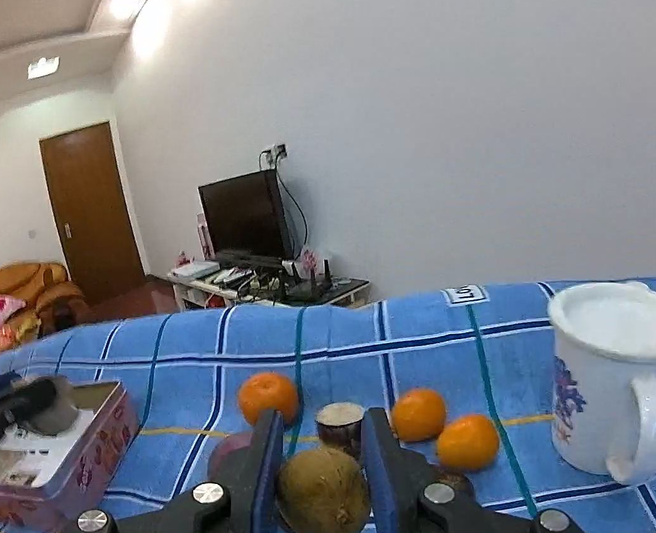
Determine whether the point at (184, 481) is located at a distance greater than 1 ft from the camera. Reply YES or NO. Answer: NO
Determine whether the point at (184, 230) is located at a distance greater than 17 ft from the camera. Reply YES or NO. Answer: NO
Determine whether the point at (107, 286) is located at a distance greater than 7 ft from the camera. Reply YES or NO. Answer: YES
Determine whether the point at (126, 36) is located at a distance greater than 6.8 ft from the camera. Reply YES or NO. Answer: YES
